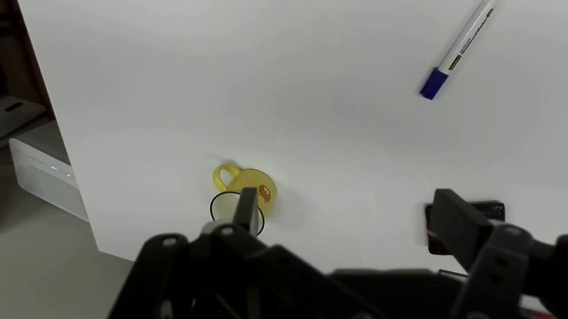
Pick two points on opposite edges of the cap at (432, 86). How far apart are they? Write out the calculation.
Real size ≈ 3.7 cm
Endpoints: (425, 97), (441, 72)
Size in pixels = √((441 - 425)² + (97 - 72)²) = 30 px
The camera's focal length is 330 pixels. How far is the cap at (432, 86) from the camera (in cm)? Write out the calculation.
Distance = focal length · real size / size in pixels = 330 · 3.7 / 30 = 40.7 cm
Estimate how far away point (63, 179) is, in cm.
117.2
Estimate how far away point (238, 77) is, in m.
0.508
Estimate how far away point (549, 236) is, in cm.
49.8
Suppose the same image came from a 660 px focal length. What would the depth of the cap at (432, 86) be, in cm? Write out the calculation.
Distance = focal length · real size / size in pixels = 660 · 3.7 / 30 = 81.4 cm
